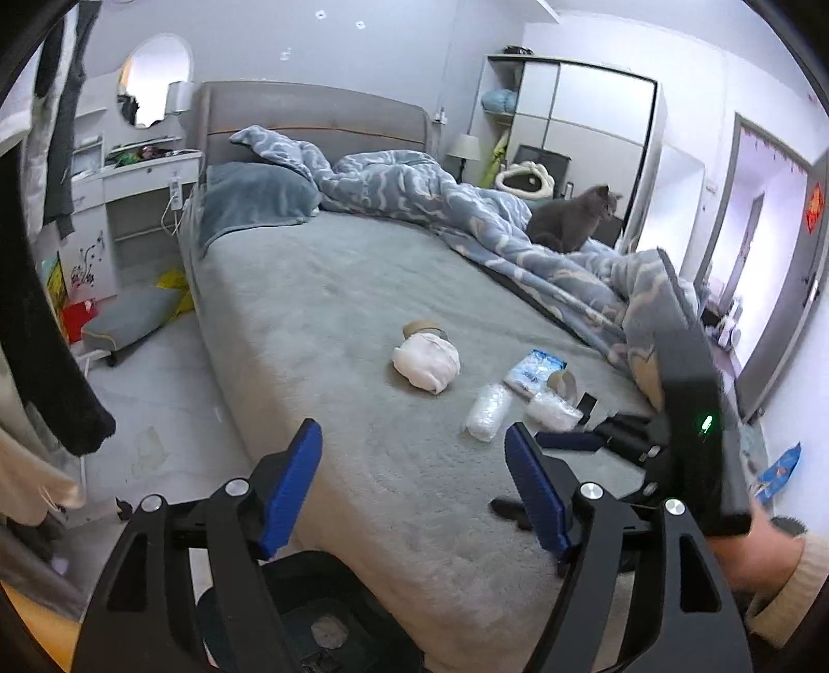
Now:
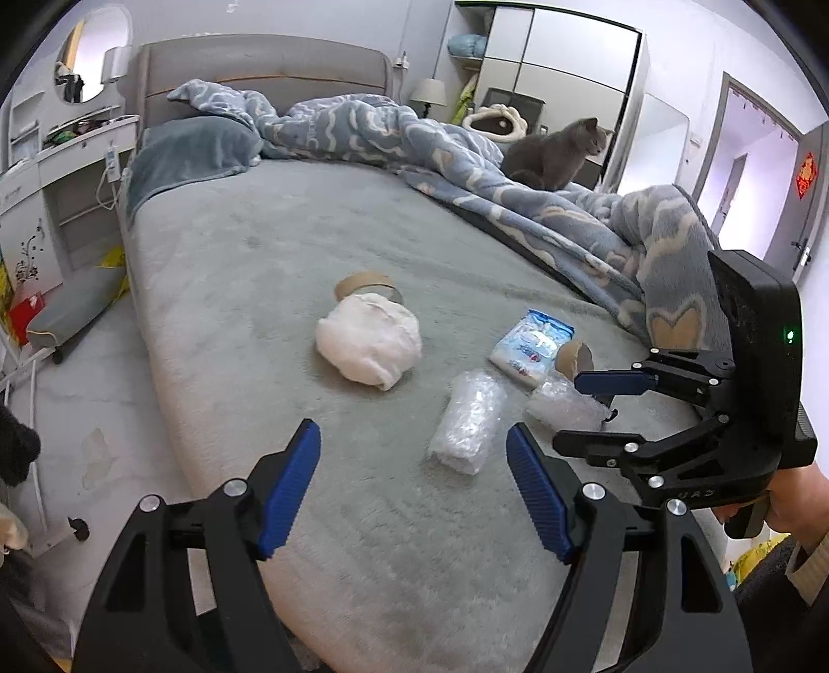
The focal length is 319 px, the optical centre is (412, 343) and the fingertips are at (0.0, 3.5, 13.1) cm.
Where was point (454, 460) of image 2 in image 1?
[478, 433]
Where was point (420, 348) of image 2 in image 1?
[459, 369]
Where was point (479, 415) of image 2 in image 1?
[493, 407]
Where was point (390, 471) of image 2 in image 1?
[439, 438]
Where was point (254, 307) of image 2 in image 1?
[343, 337]
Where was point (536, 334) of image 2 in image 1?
[536, 365]
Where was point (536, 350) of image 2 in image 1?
[535, 375]
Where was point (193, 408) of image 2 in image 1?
[302, 398]
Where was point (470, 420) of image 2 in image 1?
[487, 411]
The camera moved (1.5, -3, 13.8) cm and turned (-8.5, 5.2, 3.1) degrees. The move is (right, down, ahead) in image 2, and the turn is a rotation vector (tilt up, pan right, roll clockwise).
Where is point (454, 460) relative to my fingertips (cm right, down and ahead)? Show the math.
In image 1: (478, 433)
Lens distortion: small
Without the rotation = (478, 433) rotated by (8.5, -5.2, -3.1) degrees = (450, 380)
Shift in y = 380 − 460 = -80 px
Pixels from centre = 380 − 343 = 37 px
Depth = (focal length × move down − pixels from centre × move ahead) / shift = (319 × (-3) − 37 × 13.8) / (-80) = (-957 − 510.6) / (-80) = -1467.6 / (-80) = 18.3 cm
Right of the camera ≈ 2.5 cm
Down from the camera ≈ 7.1 cm
From the fingertips = (right, down, depth) − fingertips = (2.5, 7.1, 18.3) − (0.0, 3.5, 13.1) = (2.5, 3.6, 5.2) cm
Between the fingers? no
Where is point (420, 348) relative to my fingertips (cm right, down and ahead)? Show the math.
In image 1: (459, 369)
Lens distortion: small
Without the rotation = (459, 369) rotated by (8.5, -5.2, -3.1) degrees = (430, 320)
Shift in y = 320 − 348 = -28 px
Pixels from centre = 320 − 343 = -23 px
Depth = (focal length × move down − pixels from centre × move ahead) / shift = (319 × (-3) − (-23) × 13.8) / (-28) = (-957 − (-317.4)) / (-28) = -639.6 / (-28) = 22.8 cm
Right of the camera = (x − centre x) × depth / focal length = (420 − 412) × 22.8 / 319 = 0.6 cm
Down from the camera = (y − centre y) × depth / focal length = (348 − 343) × 22.8 / 319 = 0.4 cm
From the fingertips = (right, down, depth) − fingertips = (0.6, 0.4, 22.8) − (0.0, 3.5, 13.1) = (0.6, -3.1, 9.7) cm
Between the fingers? no
